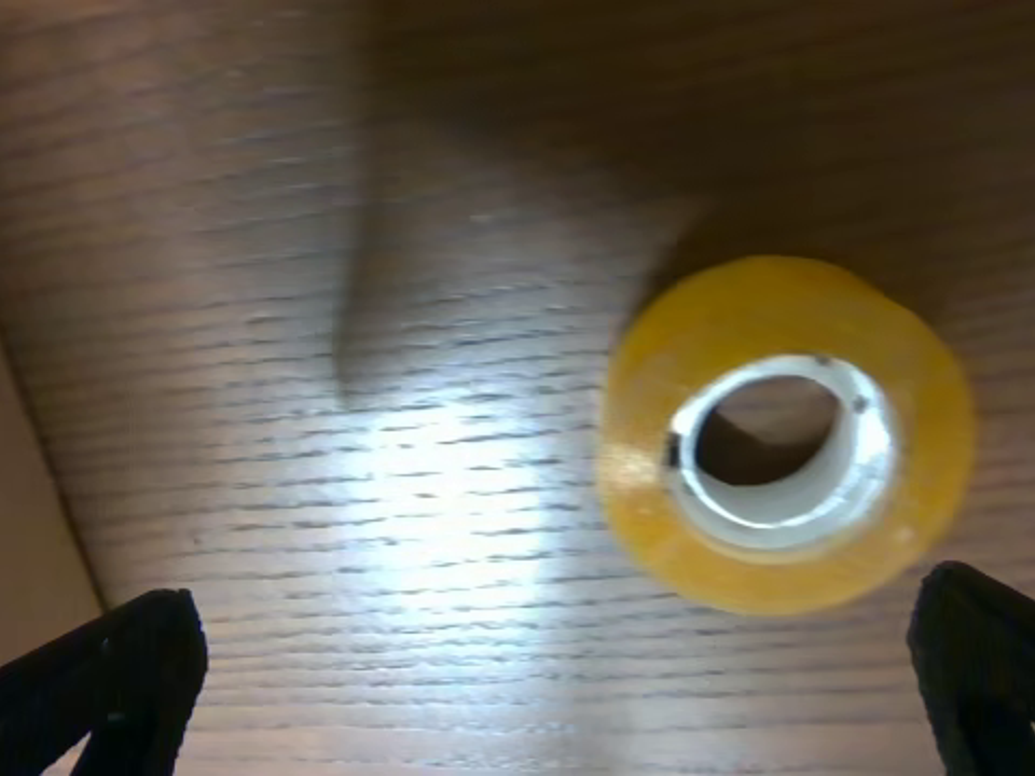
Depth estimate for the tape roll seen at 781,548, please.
11.3 cm
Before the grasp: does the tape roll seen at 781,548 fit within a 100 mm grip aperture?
yes
